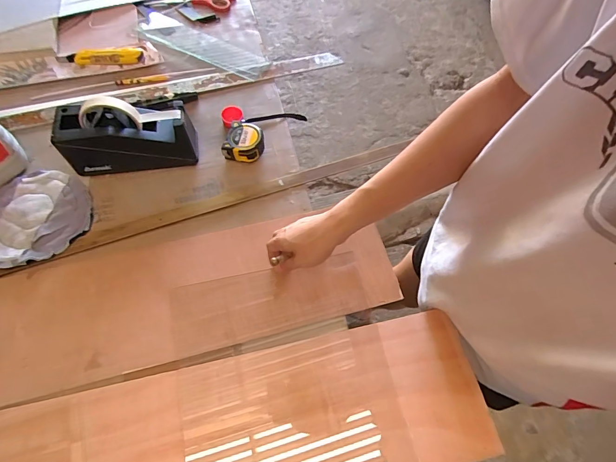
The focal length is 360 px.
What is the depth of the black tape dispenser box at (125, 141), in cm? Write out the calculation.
Opposite edges: (50, 141), (194, 127)
Actual span across the view ≈ 23.9 cm
Span in the image = √((194 − 50)² + (141 − 127)²) = 145 px
Depth = focal length × actual span / span in the image = 360 × 23.9 / 145 = 59.3 cm
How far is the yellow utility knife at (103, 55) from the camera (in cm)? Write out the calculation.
Opposite edges: (71, 59), (143, 54)
Actual span across the view ≈ 14.5 cm
Span in the image = √((143 − 71)² + (59 − 54)²) = 72 px
Depth = focal length × actual span / span in the image = 360 × 14.5 / 72 = 72.5 cm
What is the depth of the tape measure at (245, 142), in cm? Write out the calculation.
Opposite edges: (221, 146), (264, 146)
Actual span across the view ≈ 7.7 cm
Span in the image = 264 − 221 = 43 px
Depth = focal length × actual span / span in the image = 360 × 7.7 / 43 = 64.5 cm
